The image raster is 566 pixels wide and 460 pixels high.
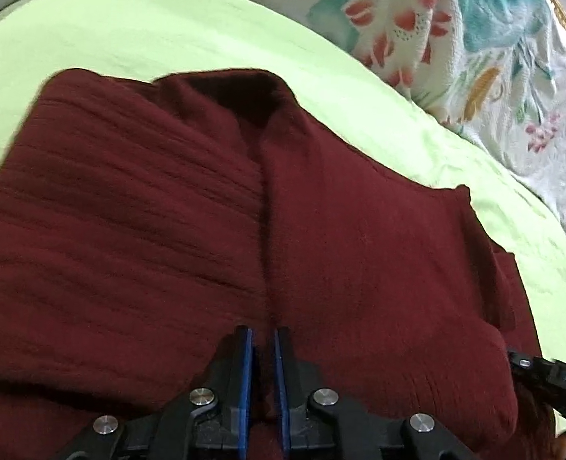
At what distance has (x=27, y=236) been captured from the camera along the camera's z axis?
0.300 ft

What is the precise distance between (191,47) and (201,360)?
25.0 centimetres

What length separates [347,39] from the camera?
37.3cm

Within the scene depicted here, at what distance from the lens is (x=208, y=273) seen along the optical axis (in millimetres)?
130

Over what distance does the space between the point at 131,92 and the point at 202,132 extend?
4.8 centimetres

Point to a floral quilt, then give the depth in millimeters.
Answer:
[443,15], 323 millimeters

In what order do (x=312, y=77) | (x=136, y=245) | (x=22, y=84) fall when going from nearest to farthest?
(x=136, y=245)
(x=22, y=84)
(x=312, y=77)

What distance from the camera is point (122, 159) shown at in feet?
0.411

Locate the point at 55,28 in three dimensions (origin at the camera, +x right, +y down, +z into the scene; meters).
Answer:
(-0.188, -0.181, 0.174)

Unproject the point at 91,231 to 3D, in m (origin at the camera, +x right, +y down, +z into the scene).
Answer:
(-0.077, -0.001, 0.111)

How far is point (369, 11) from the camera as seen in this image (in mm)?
337

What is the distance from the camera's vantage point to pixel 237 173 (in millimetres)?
160

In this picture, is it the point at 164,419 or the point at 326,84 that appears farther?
the point at 326,84

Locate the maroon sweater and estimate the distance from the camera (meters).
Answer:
(164,228), 0.125 meters

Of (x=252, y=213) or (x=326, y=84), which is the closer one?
(x=252, y=213)

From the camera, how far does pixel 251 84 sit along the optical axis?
0.196 metres

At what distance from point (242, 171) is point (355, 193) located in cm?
7.2

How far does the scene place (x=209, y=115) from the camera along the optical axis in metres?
0.179

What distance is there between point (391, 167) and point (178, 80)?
21.7cm
